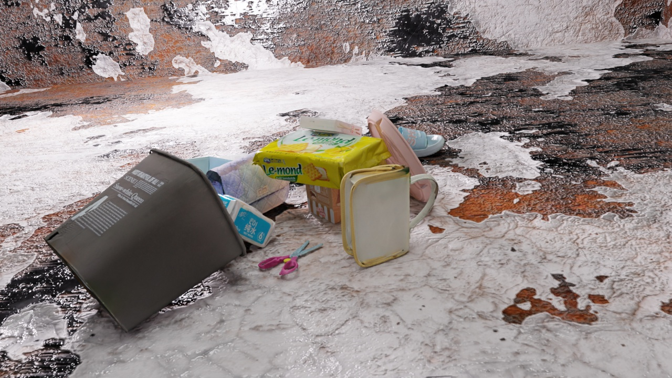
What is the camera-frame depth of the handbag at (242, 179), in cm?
103.9
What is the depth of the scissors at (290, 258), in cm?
87.3
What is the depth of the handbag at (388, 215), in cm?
84.1
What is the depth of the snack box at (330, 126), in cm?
106.8
